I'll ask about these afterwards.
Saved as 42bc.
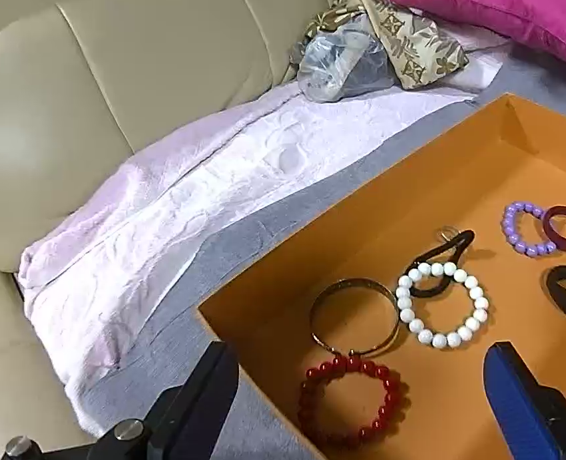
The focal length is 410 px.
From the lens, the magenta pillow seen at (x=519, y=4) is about 39 cm away.
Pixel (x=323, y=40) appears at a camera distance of 53 cm.
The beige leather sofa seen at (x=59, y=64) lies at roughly 40 cm from the camera.
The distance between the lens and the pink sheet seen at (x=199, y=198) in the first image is 41 cm.
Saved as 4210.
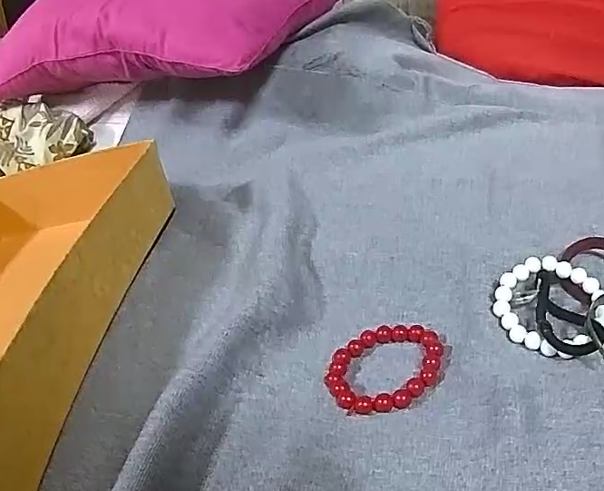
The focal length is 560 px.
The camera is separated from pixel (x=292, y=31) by 60 cm.
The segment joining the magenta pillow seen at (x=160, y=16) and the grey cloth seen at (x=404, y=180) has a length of 29 cm.
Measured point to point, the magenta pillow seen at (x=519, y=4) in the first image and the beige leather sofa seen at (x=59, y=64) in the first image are 55 cm apart.
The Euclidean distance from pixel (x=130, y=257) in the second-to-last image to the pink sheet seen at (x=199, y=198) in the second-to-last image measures 9 cm.
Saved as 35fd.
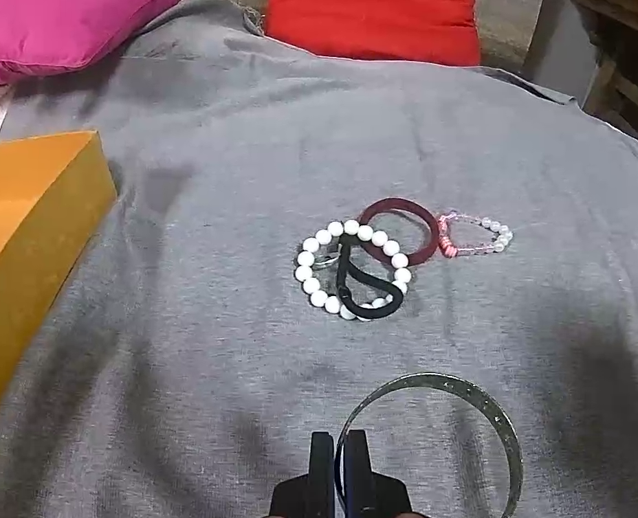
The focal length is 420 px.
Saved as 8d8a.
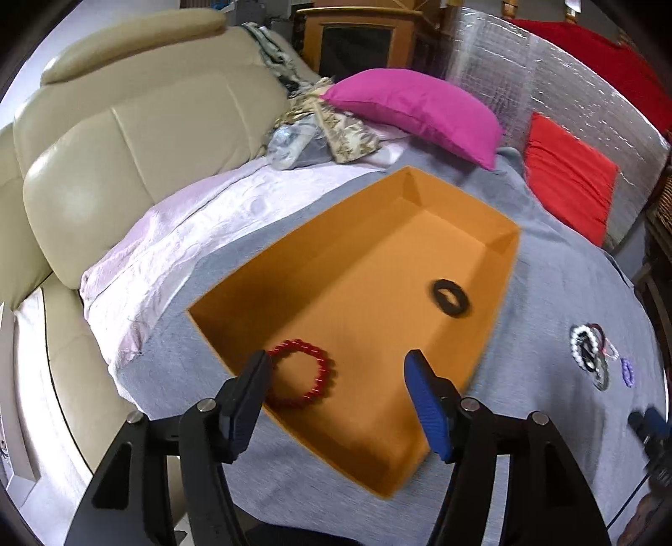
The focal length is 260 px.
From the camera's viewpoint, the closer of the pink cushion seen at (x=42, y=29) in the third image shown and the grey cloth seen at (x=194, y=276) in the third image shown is the grey cloth.
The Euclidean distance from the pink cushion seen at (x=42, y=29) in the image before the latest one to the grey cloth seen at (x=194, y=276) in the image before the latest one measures 35 cm.
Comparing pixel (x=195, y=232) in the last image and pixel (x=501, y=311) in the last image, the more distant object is pixel (x=195, y=232) in the last image.
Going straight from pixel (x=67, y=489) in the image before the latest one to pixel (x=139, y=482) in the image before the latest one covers 4 cm.
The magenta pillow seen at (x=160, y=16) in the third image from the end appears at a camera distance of 51 cm.
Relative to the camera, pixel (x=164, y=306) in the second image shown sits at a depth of 35 cm.
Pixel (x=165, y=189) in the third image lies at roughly 32 cm from the camera.
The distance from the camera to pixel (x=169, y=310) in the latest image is 25 cm.
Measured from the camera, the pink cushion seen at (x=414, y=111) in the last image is 39 cm away.
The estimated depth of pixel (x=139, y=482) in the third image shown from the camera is 16 cm.
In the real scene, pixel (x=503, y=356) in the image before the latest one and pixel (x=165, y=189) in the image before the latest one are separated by 27 cm, point to point.
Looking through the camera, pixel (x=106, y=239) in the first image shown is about 40 cm away.
